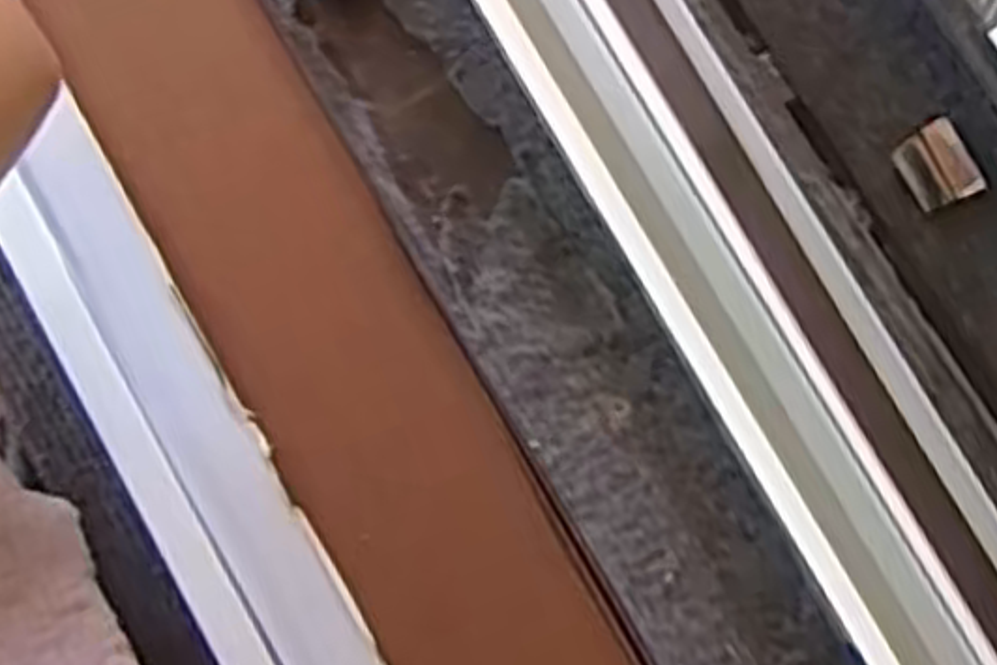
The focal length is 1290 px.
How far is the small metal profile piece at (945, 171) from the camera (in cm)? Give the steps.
Endpoints: (924, 122), (973, 200)
Physical size ~ 2.7 cm
Apparent size = sqrt((973 - 924)**2 + (200 - 122)**2) = 92 px
Distance from the camera = focal length * physical size / apparent size = 1290 * 2.7 / 92 = 37.9 cm
